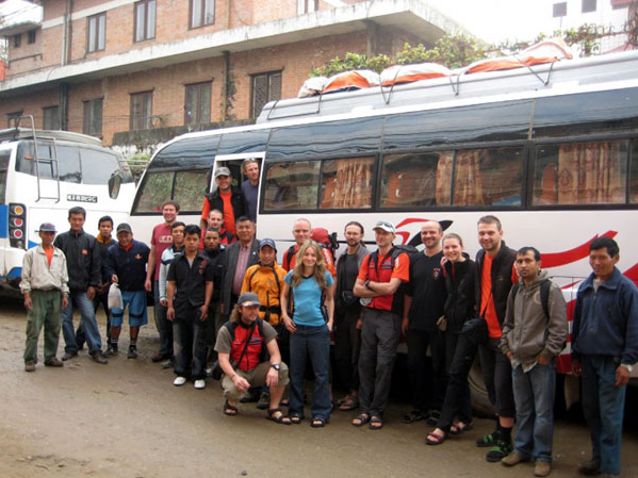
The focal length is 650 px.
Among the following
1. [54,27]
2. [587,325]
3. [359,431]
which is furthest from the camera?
[54,27]

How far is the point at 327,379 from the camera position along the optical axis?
6078mm

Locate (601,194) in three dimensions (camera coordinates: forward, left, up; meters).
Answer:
(5.53, -2.41, 0.38)

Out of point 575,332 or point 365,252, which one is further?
point 365,252

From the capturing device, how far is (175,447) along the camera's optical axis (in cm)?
524

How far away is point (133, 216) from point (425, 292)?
17.1 ft

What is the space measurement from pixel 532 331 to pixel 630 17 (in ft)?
38.2

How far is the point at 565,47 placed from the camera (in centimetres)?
764

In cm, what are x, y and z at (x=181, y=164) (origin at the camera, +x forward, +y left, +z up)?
(896, 190, 103)

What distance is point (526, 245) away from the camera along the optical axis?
5.87 meters

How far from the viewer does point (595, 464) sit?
15.6 ft

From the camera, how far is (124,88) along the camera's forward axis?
23541 mm

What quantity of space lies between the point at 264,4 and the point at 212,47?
2.36m

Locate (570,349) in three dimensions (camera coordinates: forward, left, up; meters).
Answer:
(5.46, -2.12, -0.93)

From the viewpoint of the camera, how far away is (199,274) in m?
7.24

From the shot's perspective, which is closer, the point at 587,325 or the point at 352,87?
the point at 587,325

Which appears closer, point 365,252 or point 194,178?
point 365,252

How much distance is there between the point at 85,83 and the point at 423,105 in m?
21.2

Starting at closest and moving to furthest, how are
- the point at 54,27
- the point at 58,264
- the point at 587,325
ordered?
1. the point at 587,325
2. the point at 58,264
3. the point at 54,27

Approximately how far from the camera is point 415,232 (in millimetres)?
6598

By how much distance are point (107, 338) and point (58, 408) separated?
2975mm

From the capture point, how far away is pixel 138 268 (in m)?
8.15

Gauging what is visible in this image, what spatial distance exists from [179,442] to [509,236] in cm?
342
